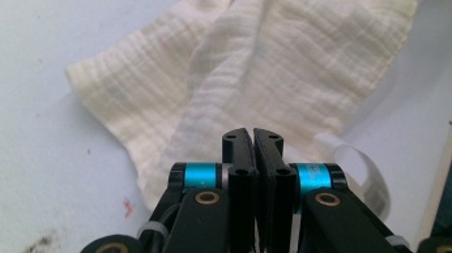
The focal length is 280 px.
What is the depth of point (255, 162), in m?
0.096
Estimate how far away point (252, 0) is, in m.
0.184
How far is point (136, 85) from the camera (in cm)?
20.5
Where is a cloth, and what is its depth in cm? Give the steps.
Location: (272, 67)
Edge pixels: (98, 119), (409, 31)
Apparent span = sqrt((409 - 98)^2 + (119 - 31)^2) = 323 px
Real span: about 22.5 cm
Distance from the camera = focal length * real span / apparent span = 280 * 22.5 / 323 = 19.5 cm
